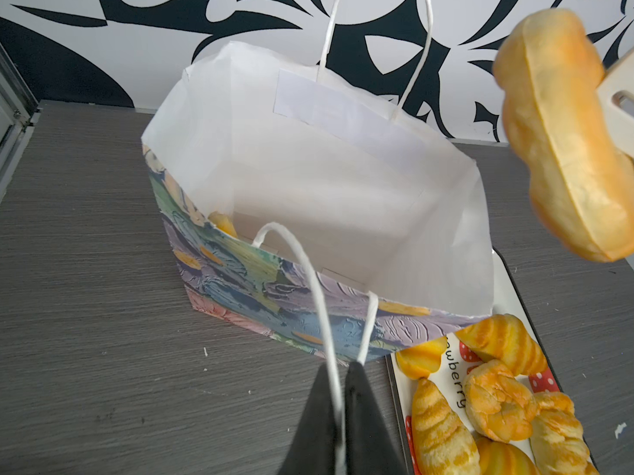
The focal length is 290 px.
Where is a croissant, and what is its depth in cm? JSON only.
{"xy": [445, 444], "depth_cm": 32.1}
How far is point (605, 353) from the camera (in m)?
0.498
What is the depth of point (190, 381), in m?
0.323
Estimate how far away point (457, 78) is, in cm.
59.9
